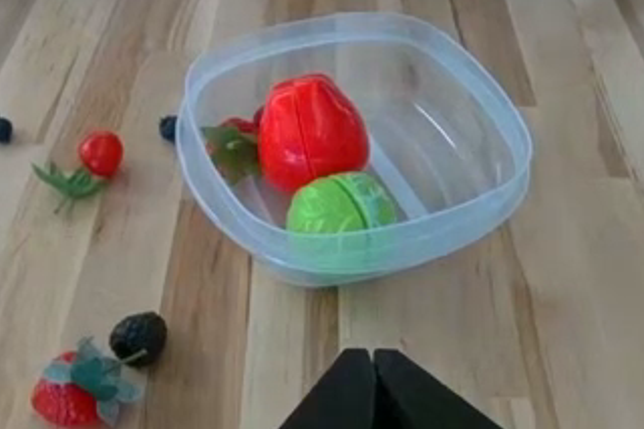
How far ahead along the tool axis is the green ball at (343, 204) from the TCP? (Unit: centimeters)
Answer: The approach depth from the fingertips to the green ball at (343, 204) is about 19.8 centimeters.
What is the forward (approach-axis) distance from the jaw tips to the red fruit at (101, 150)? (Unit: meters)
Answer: Measured along the approach axis, the fingertips are short of the red fruit at (101, 150) by 0.267 meters.
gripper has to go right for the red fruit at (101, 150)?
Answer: no
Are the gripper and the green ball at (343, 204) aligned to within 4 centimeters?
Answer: yes
